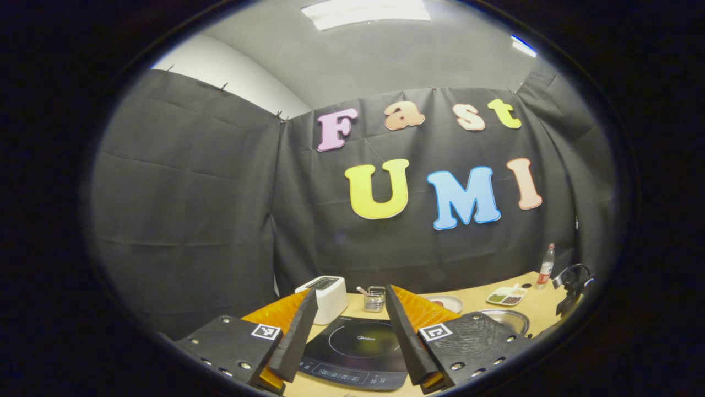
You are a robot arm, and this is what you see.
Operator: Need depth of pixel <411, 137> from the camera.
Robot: Somewhere near 91.7 cm.
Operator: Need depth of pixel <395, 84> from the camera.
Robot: Somewhere near 189.3 cm.
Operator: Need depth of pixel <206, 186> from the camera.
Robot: Somewhere near 70.0 cm.
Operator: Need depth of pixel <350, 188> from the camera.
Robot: Somewhere near 95.8 cm.
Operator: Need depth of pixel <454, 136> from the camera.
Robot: Somewhere near 83.0 cm.
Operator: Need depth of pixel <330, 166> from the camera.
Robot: Somewhere near 103.6 cm.
